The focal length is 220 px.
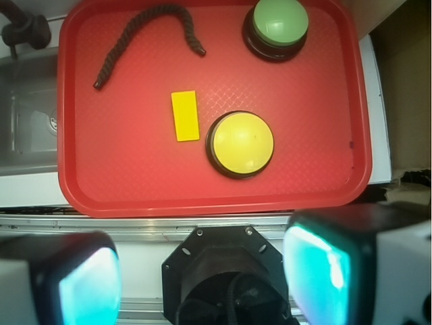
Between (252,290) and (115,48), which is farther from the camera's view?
(115,48)

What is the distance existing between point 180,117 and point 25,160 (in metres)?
0.219

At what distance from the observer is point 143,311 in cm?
27.9

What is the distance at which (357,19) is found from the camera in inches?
11.29

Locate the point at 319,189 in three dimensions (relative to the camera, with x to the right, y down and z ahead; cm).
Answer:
(15.3, 3.2, 29.3)

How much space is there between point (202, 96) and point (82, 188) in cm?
19.9

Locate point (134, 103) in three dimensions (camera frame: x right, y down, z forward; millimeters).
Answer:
(-93, -81, 291)

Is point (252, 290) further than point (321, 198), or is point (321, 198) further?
point (321, 198)

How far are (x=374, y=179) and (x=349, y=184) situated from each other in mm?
45

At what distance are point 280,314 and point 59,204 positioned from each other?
289mm

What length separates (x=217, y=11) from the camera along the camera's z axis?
0.299 meters

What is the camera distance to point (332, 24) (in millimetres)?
304

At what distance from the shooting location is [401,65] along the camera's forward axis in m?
0.283

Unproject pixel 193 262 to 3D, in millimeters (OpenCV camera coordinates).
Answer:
(-14, 114, 259)

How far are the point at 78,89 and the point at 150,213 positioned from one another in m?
0.190

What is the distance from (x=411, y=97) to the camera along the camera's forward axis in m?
0.274

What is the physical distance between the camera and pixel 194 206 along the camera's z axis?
0.281 meters

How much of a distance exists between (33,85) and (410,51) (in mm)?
521

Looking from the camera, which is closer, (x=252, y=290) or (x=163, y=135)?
(x=252, y=290)

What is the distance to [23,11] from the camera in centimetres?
26.7

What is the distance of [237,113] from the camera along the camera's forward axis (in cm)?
26.6
